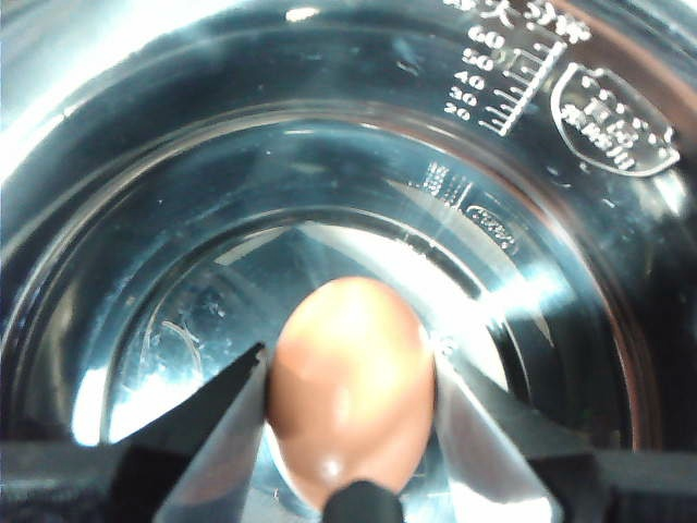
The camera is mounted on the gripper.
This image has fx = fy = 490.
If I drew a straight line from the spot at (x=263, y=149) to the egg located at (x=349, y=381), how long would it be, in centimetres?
about 7.1 centimetres
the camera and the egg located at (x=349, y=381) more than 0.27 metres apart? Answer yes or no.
no
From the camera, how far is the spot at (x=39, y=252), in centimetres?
about 12.1 centimetres
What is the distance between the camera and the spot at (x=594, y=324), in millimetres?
about 133 millimetres
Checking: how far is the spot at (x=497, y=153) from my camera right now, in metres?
about 0.129 metres
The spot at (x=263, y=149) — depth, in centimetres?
about 14.2 centimetres
